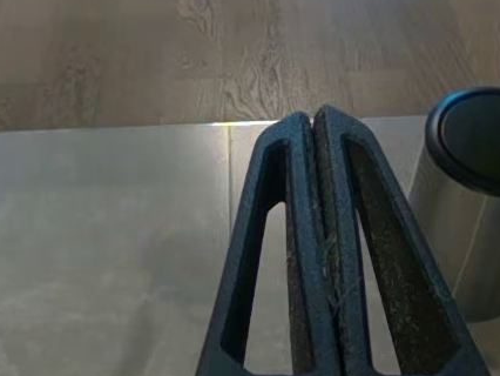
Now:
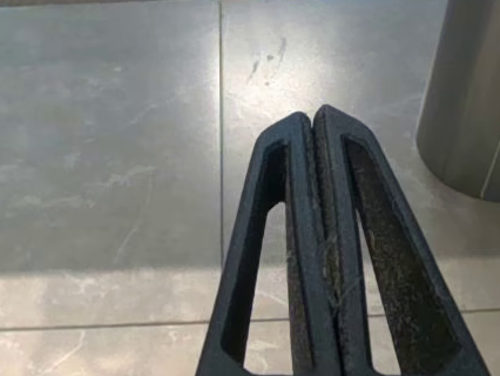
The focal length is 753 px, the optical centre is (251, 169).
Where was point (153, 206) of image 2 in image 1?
[175, 323]
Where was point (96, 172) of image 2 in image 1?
[128, 291]
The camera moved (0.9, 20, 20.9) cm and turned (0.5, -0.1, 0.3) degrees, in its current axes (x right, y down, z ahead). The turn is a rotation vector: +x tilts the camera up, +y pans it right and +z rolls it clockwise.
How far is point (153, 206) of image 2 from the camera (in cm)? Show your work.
In image 1: (175, 323)
Lens distortion: small
Without the rotation = (175, 323) rotated by (-0.5, 0.1, -0.3) degrees = (177, 330)
Shift in y = 330 - 206 = 124 px
Pixels from centre = 330 - 169 = 161 px
Depth = (focal length * move down - pixels from centre * move ahead) / shift = (753 * 20 - 161 * 20.9) / 124 = (15060 - 3364.9) / 124 = 11695.1 / 124 = 94.3 cm
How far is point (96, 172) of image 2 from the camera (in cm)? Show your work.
In image 1: (128, 291)
Lens distortion: small
Without the rotation = (128, 291) rotated by (-0.5, 0.1, -0.3) degrees = (130, 298)
Shift in y = 298 - 172 = 126 px
Pixels from centre = 298 - 169 = 129 px
Depth = (focal length * move down - pixels from centre * move ahead) / shift = (753 * 20 - 129 * 20.9) / 126 = (15060 - 2696.1) / 126 = 12363.9 / 126 = 98.1 cm
